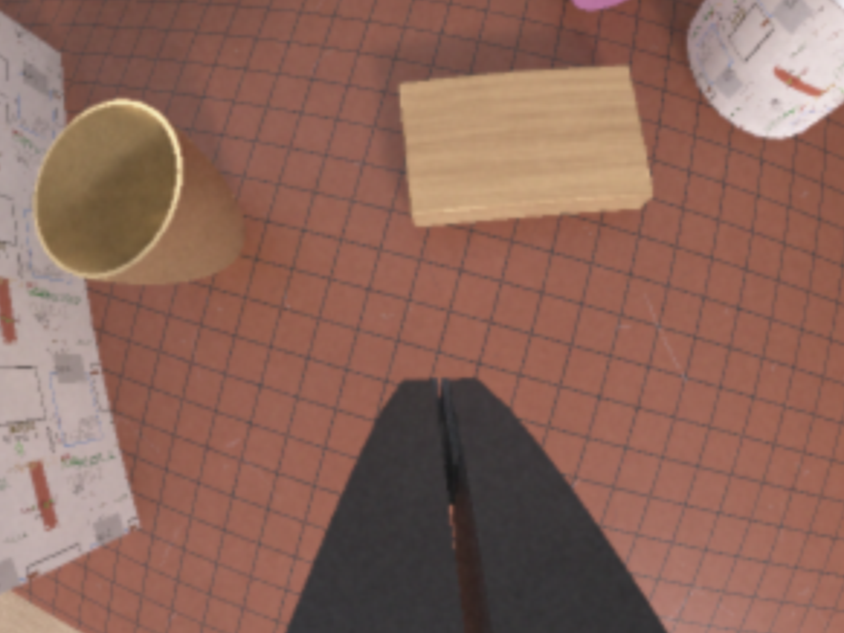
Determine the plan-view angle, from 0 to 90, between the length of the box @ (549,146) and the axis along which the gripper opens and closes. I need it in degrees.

Approximately 4 deg.

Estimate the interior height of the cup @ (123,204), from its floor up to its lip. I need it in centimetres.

Approximately 8.0cm.

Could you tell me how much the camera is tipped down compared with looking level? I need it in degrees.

Approximately 84 deg.

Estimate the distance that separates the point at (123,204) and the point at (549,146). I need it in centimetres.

Approximately 17.4cm.

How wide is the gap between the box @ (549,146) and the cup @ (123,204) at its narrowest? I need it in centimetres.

Approximately 6.9cm.

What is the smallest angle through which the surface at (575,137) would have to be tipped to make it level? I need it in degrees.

Approximately 0 deg.

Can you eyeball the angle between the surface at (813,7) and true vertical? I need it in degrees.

Approximately 1 deg.

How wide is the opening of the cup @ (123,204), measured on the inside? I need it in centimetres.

Approximately 5.8cm.

